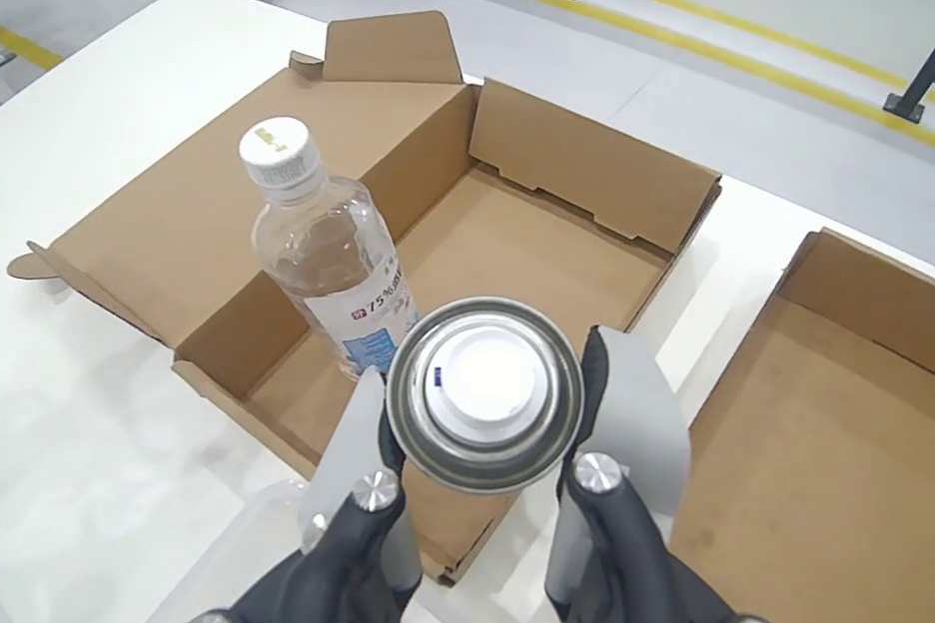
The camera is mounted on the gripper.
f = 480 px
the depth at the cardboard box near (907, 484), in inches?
Somewhere near 11.6 in.
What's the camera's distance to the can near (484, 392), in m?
0.086 m, roughly.
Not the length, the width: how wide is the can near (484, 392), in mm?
I'd put it at 38 mm.
